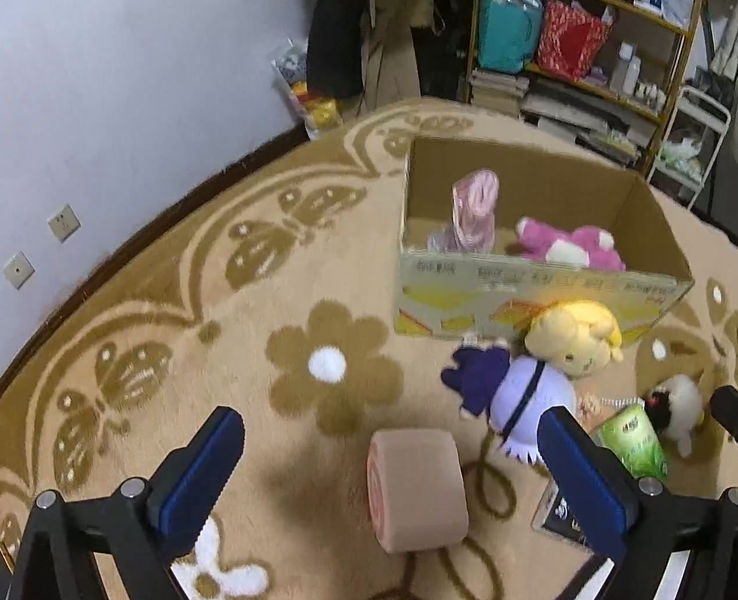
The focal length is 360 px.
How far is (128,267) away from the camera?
387 mm

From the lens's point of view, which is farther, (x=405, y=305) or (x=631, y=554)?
(x=405, y=305)

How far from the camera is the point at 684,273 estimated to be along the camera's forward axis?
214mm

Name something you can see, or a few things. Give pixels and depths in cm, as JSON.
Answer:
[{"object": "white fluffy toy", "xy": [677, 402], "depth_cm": 21.7}, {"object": "yellow plush", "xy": [572, 338], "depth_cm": 21.0}, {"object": "open cardboard box", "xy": [537, 294], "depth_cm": 23.7}, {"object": "purple-white plush", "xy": [513, 394], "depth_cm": 23.7}, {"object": "green tissue pack", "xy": [633, 443], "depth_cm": 21.4}, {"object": "pink plush", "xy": [566, 248], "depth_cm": 29.9}]

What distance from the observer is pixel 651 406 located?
0.769ft

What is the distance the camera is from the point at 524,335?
0.946ft

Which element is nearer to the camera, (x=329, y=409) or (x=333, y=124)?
(x=329, y=409)

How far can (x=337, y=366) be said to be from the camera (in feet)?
0.964

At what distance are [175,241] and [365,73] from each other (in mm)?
989

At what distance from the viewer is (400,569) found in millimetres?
197

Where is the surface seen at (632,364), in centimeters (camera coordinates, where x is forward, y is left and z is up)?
(28.1, -25.7, -6.2)

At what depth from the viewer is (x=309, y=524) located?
0.218 meters

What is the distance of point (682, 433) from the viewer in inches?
8.37

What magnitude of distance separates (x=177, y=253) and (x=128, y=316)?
99 millimetres

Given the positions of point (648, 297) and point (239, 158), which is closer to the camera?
point (648, 297)

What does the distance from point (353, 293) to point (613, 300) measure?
0.750 ft

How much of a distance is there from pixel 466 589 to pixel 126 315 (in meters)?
0.414

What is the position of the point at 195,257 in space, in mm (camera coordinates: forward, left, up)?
(385, 203, 50)
